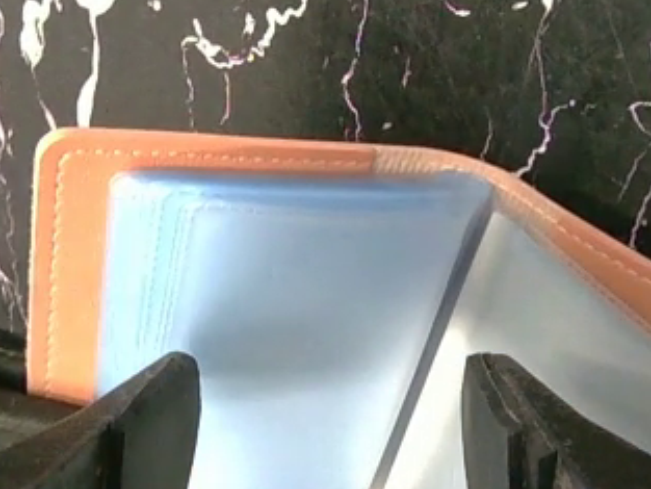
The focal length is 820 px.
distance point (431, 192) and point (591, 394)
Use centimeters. Taking depth into account, point (431, 192) and point (591, 394) are 4.7 centimeters apart.
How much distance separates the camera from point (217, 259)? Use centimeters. The z-distance from the camera to point (217, 259) is 14.0 centimeters.
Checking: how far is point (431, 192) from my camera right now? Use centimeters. The distance between the lens and point (431, 192) is 14.7 centimeters.
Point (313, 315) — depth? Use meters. The depth of point (313, 315) is 0.152 meters.
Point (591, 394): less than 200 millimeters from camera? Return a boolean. True
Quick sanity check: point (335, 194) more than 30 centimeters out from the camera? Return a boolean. False
